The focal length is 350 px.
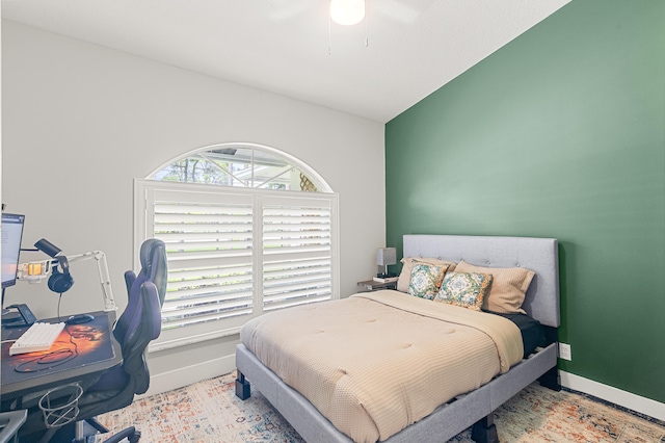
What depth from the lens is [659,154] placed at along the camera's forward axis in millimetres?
2445

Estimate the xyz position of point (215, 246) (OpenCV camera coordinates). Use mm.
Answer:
(-1067, 232, 3182)

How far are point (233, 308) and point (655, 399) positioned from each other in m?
3.33

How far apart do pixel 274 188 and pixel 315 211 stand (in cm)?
53

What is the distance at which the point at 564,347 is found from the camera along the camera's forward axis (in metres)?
2.89

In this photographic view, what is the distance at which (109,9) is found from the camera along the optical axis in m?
2.44

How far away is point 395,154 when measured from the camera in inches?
177

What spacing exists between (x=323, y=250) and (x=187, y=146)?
1773mm

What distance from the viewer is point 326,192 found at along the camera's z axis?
4027 millimetres

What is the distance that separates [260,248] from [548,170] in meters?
2.72

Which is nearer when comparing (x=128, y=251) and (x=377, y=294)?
(x=128, y=251)

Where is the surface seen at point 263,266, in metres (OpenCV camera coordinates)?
(-0.69, 0.45, 3.48)

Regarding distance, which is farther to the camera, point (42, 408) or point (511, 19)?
point (511, 19)

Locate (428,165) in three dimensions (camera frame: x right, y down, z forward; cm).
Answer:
(112, -65, 407)

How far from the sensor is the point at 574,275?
112 inches

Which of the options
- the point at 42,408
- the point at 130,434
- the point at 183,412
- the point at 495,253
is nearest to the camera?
the point at 42,408

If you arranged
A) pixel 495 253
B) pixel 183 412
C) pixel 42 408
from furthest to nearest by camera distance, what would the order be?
1. pixel 495 253
2. pixel 183 412
3. pixel 42 408

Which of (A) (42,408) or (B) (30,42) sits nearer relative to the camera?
(A) (42,408)

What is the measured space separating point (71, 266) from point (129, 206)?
0.60 m

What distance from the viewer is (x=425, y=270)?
133 inches

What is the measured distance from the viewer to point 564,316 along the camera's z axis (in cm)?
290

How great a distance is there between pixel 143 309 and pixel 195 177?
1658mm

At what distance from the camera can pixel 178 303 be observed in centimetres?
298
